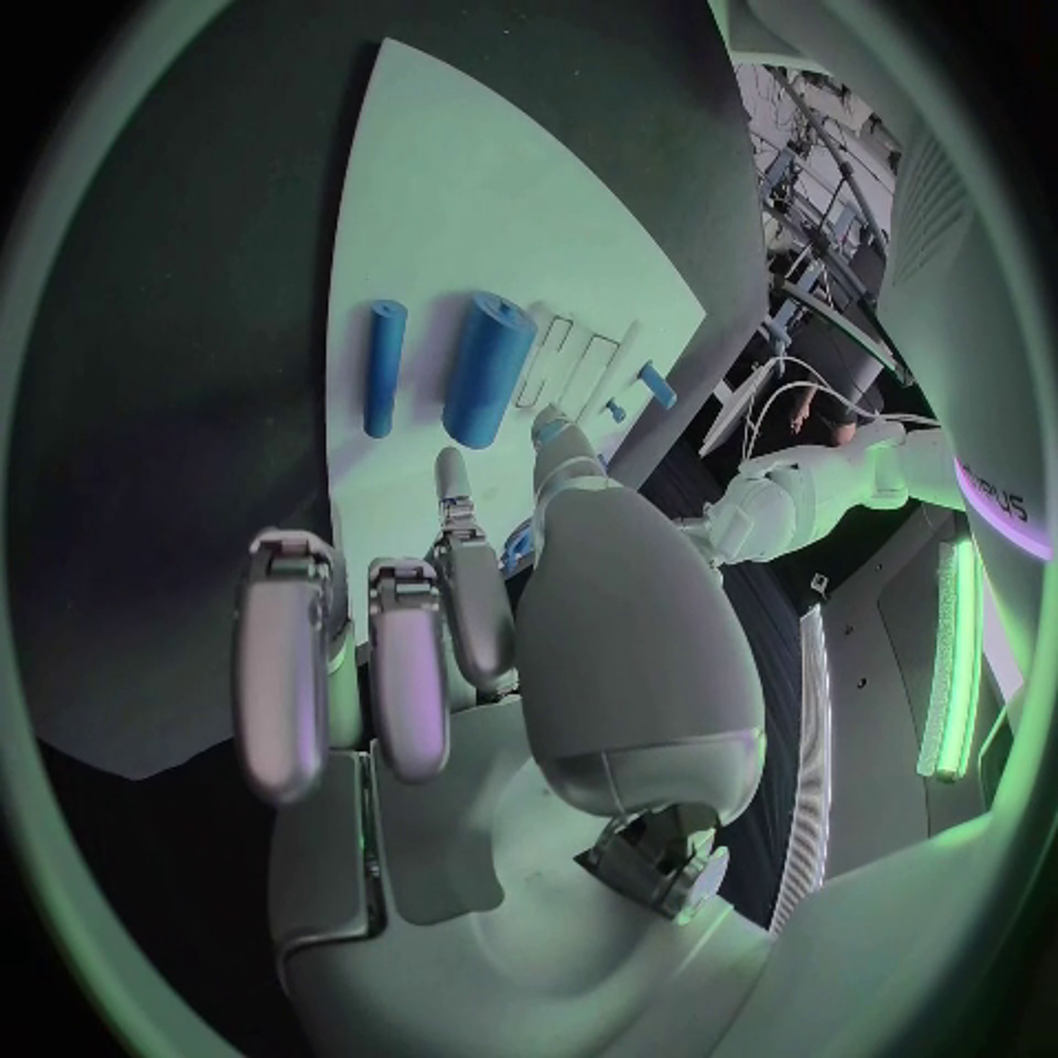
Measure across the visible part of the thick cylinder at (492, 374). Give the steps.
Physical size: about 2.8 cm
Edge pixels: (458, 363), (514, 382)
Apparent size = sqrt((514 - 458)^2 + (382 - 363)^2) = 59 px
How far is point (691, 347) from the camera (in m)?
0.33
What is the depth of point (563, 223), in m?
0.12
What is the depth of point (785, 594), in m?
2.15
